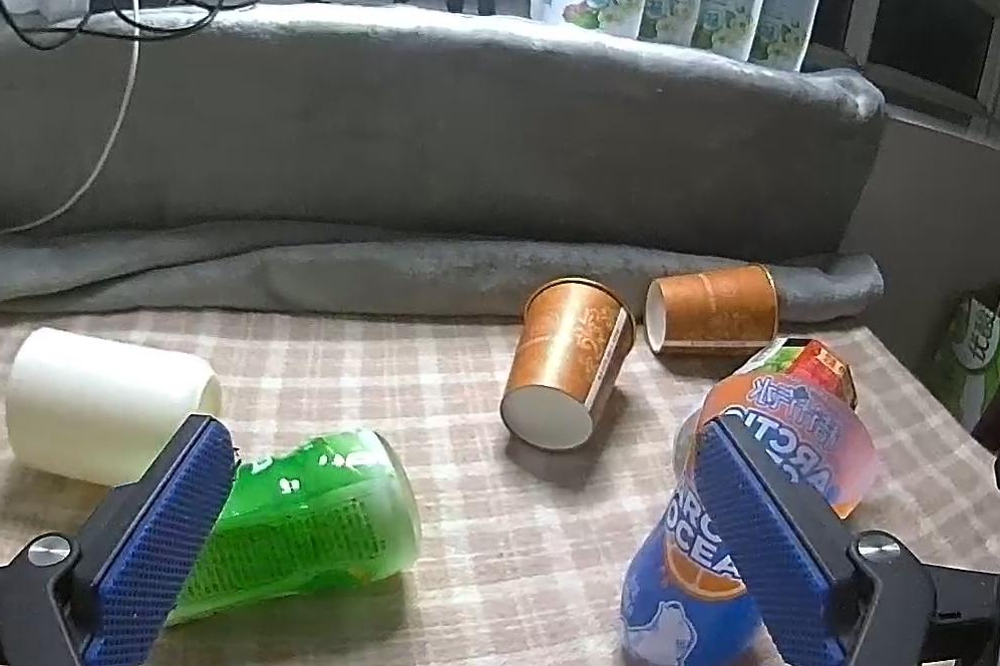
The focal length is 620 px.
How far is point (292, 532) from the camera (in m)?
0.208
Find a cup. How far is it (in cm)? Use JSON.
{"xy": [578, 332], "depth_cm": 33.6}
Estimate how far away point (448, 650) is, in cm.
21.6
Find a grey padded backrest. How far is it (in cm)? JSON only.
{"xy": [405, 118], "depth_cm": 41.4}
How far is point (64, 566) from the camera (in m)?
0.062
